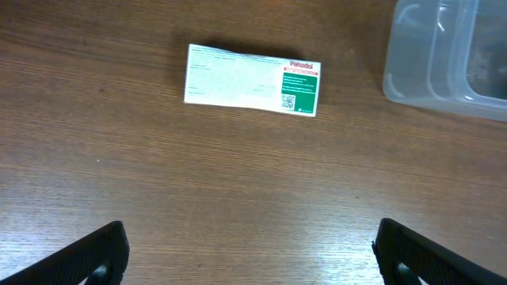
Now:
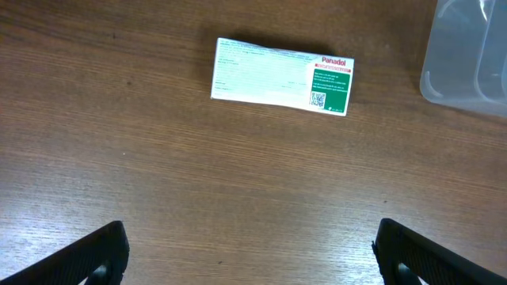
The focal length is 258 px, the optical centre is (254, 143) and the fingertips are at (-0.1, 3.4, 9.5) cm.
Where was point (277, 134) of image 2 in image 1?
[251, 136]
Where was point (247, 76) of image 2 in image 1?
[219, 81]
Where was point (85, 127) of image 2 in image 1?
[57, 135]
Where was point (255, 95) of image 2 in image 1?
[228, 99]
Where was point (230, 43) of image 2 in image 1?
[201, 49]
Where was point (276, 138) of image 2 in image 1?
[251, 140]
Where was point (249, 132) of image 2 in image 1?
[224, 135]
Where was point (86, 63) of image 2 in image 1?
[56, 71]
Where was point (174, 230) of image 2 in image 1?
[153, 236]
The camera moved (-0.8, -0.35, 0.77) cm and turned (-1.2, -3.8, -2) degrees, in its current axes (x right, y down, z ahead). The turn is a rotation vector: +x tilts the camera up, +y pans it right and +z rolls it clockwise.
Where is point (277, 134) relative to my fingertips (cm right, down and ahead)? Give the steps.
Same point in image 1: (251, 136)
Lens distortion: small
Without the rotation = (251, 136) rotated by (1.2, 3.8, 2) degrees = (268, 131)
Disparity in x = 268 - 277 = -9 px, too small to triangulate
Depth by eye ≈ 25.6 cm
Right of the camera = (x - centre x) * depth / focal length = (277 - 254) * 25.6 / 258 = 2.3 cm
Down from the camera = (y - centre y) * depth / focal length = (134 - 143) * 25.6 / 258 = -0.9 cm
From the fingertips = (right, down, depth) - fingertips = (2.3, -0.9, 25.6) - (-0.1, 3.4, 9.5) = (2.4, -4.3, 16.1) cm
Between the fingers? no
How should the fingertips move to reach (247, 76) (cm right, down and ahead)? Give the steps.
Same point in image 1: (219, 81)
Lens distortion: small
Without the rotation = (219, 81) rotated by (1.2, 3.8, 2) degrees = (238, 75)
Disparity in x = 238 - 247 = -9 px, too small to triangulate
Depth by eye ≈ 21.8 cm
Right of the camera = (x - centre x) * depth / focal length = (247 - 254) * 21.8 / 258 = -0.6 cm
Down from the camera = (y - centre y) * depth / focal length = (76 - 143) * 21.8 / 258 = -5.7 cm
From the fingertips = (right, down, depth) - fingertips = (-0.6, -5.7, 21.8) - (-0.1, 3.4, 9.5) = (-0.5, -9.1, 12.3) cm
Between the fingers? no
